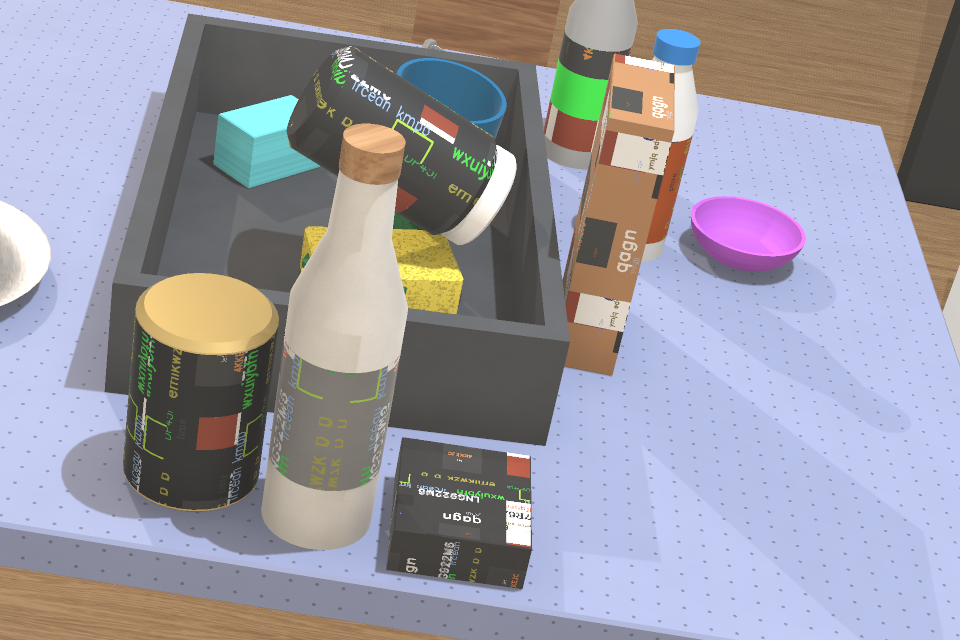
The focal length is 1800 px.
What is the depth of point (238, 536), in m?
0.95
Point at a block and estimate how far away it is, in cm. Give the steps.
Pixel: (258, 143)
Edges: (249, 106), (271, 181)
Span in the image = sqrt((271 - 249)^2 + (181 - 106)^2) = 78 px
Real span ≈ 5.6 cm
Depth = focal length * real span / span in the image = 1800 * 5.6 / 78 = 129.2 cm
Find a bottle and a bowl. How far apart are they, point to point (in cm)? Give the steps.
Bottle: pixel (340, 357), depth ≈ 88.9 cm
Bowl: pixel (746, 233), depth ≈ 132.7 cm
Gap across the image ≈ 27.8 cm
Depth gap = 132.7 - 88.9 = 43.8 cm
Straight-line distance = sqrt(gap across the image^2 + depth gap^2) = sqrt(27.8^2 + 43.8^2) = 51.9 cm
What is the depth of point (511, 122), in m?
1.34
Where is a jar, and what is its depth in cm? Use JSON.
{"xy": [438, 144], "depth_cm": 110.2}
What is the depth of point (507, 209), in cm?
129.2
